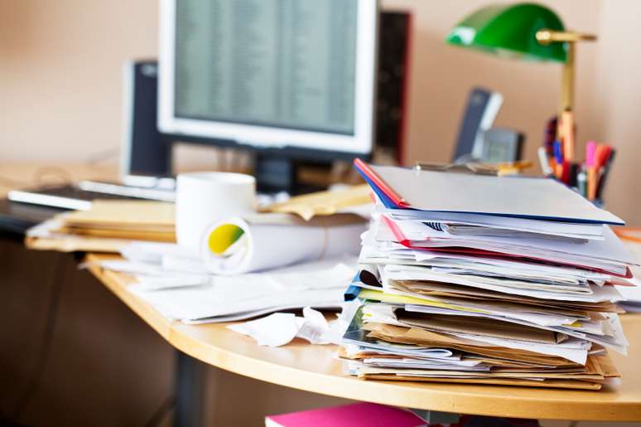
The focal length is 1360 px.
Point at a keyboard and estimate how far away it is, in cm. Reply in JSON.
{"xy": [87, 194], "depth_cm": 224.1}
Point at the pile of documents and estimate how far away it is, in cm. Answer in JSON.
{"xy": [104, 226], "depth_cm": 196.0}
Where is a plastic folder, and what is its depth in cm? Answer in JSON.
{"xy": [480, 196], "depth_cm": 153.3}
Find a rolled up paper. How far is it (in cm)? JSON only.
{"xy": [273, 245], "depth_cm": 180.3}
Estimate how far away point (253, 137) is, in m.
2.49
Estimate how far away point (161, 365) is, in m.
3.01
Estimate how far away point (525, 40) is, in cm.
214.4
